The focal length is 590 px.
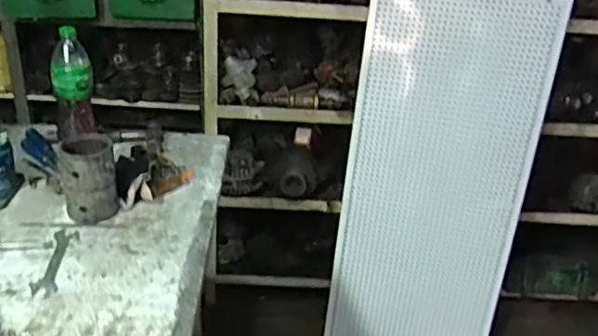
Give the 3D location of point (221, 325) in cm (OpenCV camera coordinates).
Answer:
(-27.1, 54.8, 203.2)

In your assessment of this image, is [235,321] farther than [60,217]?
Yes

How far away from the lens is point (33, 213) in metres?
1.039

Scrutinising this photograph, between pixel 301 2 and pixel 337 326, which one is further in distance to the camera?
pixel 337 326

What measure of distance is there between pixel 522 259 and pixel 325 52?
96.7 cm

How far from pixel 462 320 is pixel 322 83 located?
2.866 ft

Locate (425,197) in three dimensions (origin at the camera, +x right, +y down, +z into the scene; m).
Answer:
(0.377, 0.088, 1.779)

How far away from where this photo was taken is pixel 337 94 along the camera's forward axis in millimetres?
1887

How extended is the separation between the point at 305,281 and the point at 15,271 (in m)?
1.296

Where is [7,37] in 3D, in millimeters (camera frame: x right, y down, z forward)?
(-926, -415, 1855)

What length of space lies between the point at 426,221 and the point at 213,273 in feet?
2.556

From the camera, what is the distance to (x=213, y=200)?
112.6cm

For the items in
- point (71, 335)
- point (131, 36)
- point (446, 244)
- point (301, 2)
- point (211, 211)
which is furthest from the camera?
point (131, 36)

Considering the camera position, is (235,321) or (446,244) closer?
(446,244)

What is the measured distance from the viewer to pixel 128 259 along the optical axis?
3.105 feet

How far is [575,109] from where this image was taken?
6.168 feet

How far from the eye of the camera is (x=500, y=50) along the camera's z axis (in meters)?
1.601

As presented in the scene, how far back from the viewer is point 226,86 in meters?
1.814

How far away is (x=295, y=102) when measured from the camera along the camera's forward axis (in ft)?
5.961

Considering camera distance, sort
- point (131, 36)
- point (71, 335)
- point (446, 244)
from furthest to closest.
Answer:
1. point (131, 36)
2. point (446, 244)
3. point (71, 335)

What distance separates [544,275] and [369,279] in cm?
65.9

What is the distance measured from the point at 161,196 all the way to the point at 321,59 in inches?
38.16

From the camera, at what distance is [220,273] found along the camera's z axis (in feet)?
6.836
